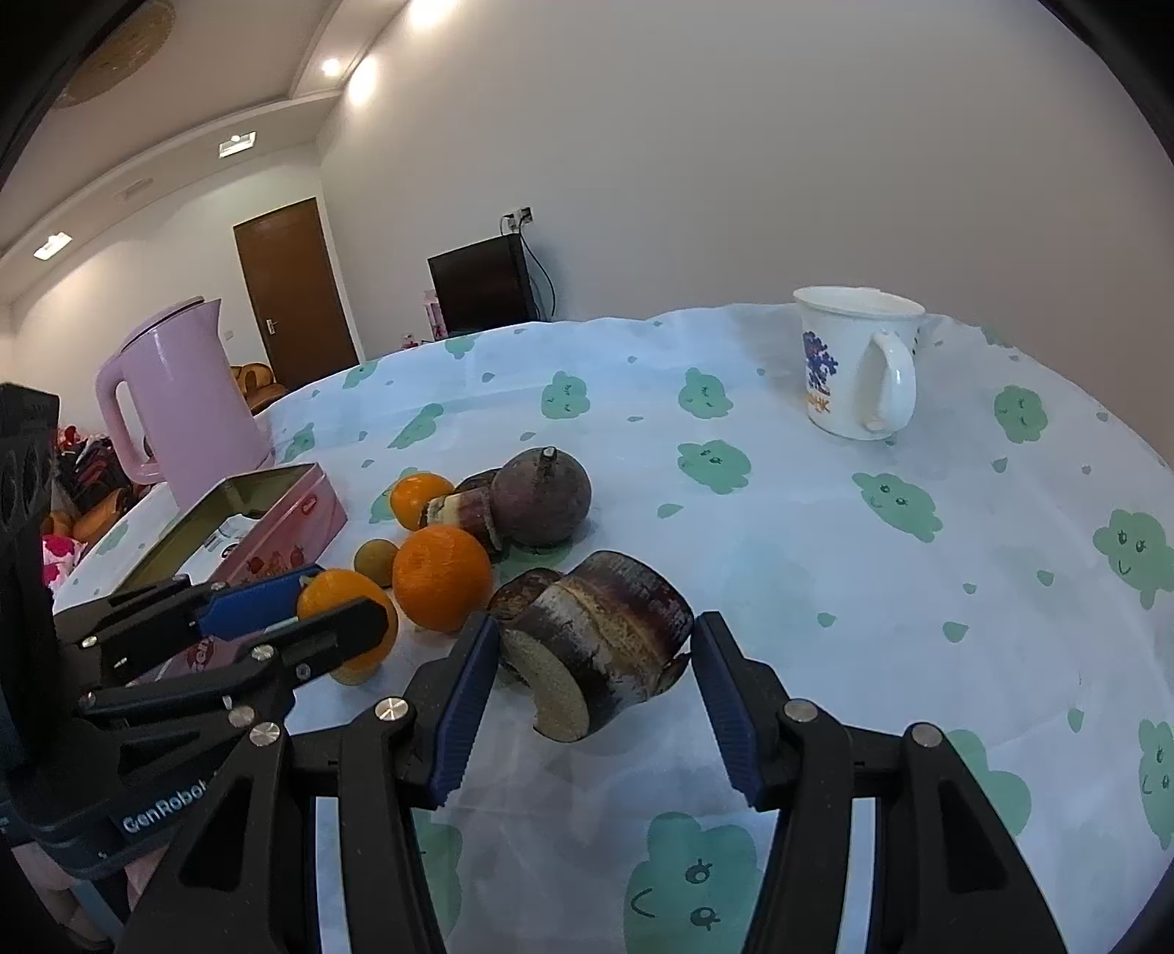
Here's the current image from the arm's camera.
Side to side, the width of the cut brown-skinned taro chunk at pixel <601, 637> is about 4.5 cm.
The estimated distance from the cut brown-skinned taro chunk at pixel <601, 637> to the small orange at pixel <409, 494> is 19.1 cm.
